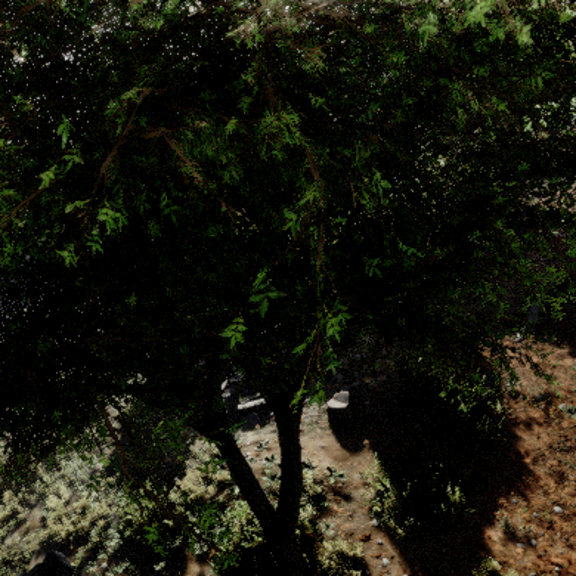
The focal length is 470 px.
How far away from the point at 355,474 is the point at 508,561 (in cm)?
253

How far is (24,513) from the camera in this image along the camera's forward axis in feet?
28.8

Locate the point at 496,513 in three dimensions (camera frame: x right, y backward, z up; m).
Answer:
(3.00, -7.26, -3.37)

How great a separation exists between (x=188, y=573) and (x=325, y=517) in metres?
2.39

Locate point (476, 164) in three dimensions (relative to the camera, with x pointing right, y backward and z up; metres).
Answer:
(1.63, -4.74, 1.07)

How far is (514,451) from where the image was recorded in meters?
8.32

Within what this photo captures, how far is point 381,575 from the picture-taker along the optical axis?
6625mm

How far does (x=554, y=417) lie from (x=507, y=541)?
2.57m

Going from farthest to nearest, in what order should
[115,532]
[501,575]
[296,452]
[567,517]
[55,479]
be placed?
[55,479]
[115,532]
[567,517]
[501,575]
[296,452]

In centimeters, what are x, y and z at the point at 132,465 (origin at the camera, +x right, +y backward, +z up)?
(-337, -938, -383)

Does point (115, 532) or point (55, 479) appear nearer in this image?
point (115, 532)

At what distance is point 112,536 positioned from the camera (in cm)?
776

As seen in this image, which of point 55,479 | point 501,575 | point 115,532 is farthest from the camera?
point 55,479

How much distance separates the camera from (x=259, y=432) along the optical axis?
394 inches

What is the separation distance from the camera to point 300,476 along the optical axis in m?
6.07

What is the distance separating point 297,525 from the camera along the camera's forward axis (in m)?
7.21

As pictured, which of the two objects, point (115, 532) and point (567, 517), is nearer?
point (567, 517)

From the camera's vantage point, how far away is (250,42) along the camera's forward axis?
5.01 ft

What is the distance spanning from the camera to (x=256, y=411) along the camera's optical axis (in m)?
10.6

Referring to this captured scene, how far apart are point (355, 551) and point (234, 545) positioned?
1.91 metres

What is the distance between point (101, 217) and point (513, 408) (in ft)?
29.9

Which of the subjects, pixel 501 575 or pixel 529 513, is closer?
pixel 501 575

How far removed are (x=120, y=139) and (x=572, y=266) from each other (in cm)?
402
